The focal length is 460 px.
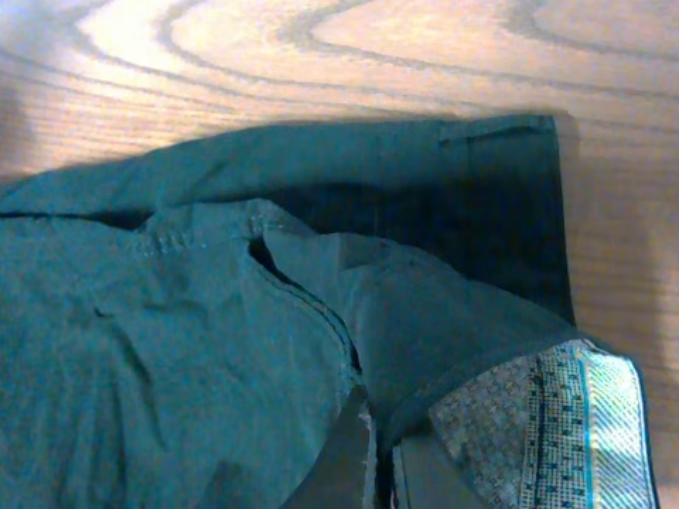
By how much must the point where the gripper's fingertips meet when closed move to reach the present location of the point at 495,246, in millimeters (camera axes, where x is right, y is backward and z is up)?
(72, -134, 38)

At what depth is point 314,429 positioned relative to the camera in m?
0.247

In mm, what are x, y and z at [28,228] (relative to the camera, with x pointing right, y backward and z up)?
(-218, -342, 18)

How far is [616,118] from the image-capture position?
21.6 cm

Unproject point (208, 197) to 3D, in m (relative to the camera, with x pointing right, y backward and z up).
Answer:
(-0.081, -0.296, 0.036)

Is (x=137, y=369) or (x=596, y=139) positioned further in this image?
(x=137, y=369)

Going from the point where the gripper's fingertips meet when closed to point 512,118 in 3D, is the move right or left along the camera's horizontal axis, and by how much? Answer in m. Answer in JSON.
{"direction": "right", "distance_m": 0.083}

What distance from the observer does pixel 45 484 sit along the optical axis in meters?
0.307

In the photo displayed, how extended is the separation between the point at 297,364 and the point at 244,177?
0.389 ft

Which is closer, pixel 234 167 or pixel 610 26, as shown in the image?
pixel 610 26

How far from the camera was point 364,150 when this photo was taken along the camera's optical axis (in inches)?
10.35

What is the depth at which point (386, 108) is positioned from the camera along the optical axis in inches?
10.30

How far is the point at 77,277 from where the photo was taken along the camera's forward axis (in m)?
0.324

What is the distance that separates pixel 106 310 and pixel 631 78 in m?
0.337

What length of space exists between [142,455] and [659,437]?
0.925 ft

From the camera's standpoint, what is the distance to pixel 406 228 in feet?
0.812

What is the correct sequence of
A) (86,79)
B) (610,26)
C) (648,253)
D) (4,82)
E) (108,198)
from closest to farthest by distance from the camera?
1. (648,253)
2. (610,26)
3. (108,198)
4. (86,79)
5. (4,82)

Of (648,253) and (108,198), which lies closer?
(648,253)

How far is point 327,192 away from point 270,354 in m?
0.098

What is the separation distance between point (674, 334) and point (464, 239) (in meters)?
0.105

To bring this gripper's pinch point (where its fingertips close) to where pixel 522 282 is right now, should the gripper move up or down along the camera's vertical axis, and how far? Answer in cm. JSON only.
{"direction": "up", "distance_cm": 2.1}

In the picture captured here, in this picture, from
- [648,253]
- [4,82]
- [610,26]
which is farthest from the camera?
[4,82]

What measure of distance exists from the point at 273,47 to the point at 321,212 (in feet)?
0.380

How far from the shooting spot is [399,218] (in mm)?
250

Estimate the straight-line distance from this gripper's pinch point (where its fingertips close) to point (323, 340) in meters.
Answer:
0.153

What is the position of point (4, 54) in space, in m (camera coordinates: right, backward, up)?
(-0.265, -0.386, 0.159)

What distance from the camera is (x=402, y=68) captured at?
0.261m
